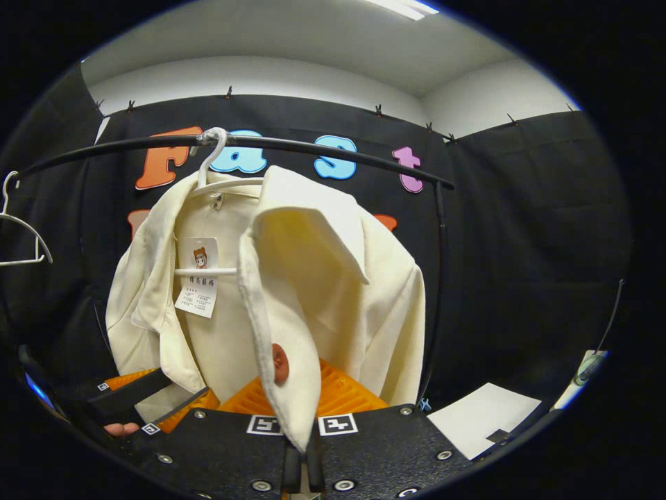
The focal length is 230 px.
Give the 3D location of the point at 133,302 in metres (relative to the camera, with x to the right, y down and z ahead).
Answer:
(-0.262, 0.080, 0.200)

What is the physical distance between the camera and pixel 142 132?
59.1 centimetres

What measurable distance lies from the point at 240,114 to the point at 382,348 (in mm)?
1089

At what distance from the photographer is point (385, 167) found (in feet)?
1.108

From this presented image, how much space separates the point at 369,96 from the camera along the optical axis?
5.295ft

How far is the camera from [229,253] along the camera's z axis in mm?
210

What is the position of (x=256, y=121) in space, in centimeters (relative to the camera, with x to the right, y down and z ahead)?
(-31.2, -65.5, 79.1)

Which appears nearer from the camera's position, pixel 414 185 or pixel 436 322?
pixel 436 322

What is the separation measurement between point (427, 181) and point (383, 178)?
25.27 inches

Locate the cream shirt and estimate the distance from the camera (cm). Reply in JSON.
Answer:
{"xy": [331, 278], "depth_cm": 16.2}

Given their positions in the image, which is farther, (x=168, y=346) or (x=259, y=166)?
(x=259, y=166)

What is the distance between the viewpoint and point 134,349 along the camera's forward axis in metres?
0.185

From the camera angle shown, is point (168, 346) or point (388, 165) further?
point (388, 165)

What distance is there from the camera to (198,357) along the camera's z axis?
0.185 metres

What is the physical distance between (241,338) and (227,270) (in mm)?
81

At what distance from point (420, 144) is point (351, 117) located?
0.448 metres

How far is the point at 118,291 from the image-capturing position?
0.649 feet

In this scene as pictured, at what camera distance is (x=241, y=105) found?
30.56 inches
